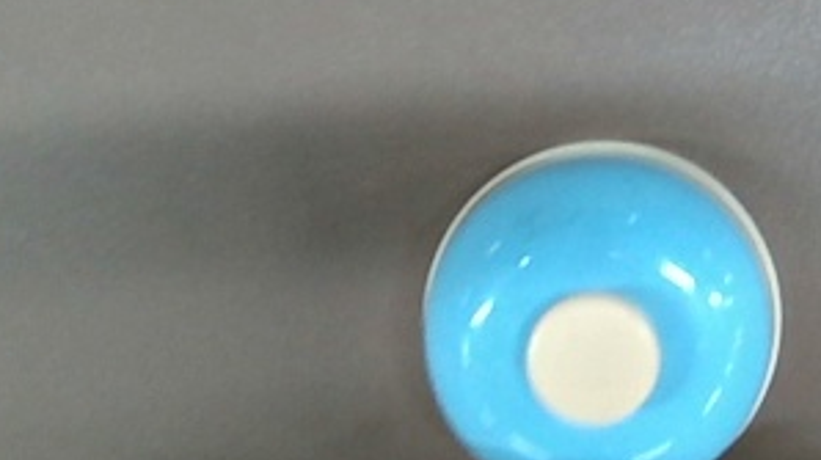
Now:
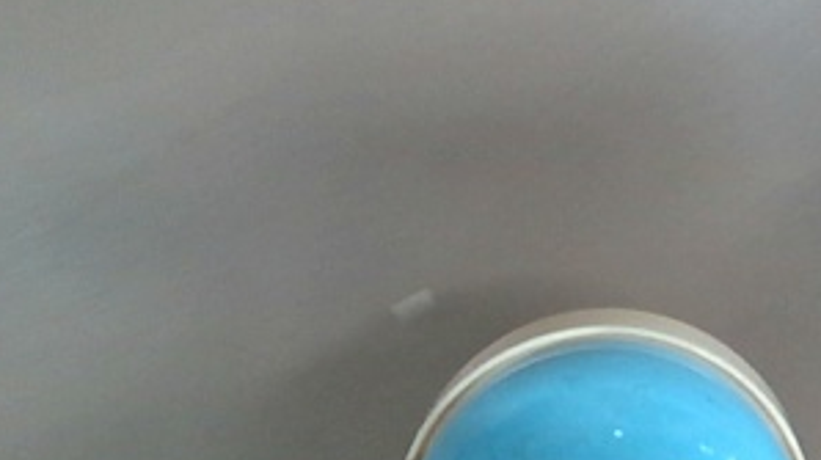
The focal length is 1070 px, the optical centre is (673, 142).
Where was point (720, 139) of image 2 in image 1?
out of view
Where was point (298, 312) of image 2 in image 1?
out of view
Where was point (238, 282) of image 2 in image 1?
out of view
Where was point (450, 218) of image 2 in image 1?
out of view
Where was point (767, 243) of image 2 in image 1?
out of view
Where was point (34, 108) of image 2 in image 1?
out of view
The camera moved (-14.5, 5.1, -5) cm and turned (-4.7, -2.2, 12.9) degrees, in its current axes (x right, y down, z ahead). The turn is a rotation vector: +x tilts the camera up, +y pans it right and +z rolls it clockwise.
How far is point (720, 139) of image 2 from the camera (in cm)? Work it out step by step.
Match in image 1: out of view, so can't triangulate
Estimated depth ≈ 25.5 cm
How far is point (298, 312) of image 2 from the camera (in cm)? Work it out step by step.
Match in image 1: out of view, so can't triangulate
Estimated depth ≈ 25.9 cm
